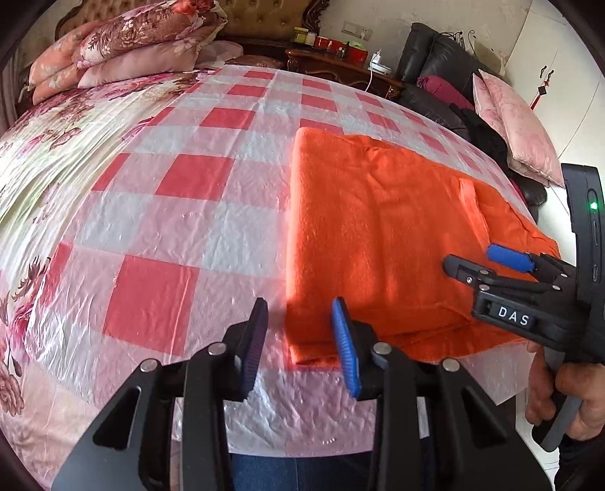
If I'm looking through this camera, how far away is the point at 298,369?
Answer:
11.6 cm
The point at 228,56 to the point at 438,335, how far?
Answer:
128.2 cm
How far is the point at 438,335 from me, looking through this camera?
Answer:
13.5 cm
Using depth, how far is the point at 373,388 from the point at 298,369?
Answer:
6.4 cm
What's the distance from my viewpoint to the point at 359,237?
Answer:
15.6 cm
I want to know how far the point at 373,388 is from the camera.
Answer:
6.0 cm
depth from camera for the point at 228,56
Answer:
80.7 cm
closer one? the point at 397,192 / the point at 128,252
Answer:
the point at 128,252
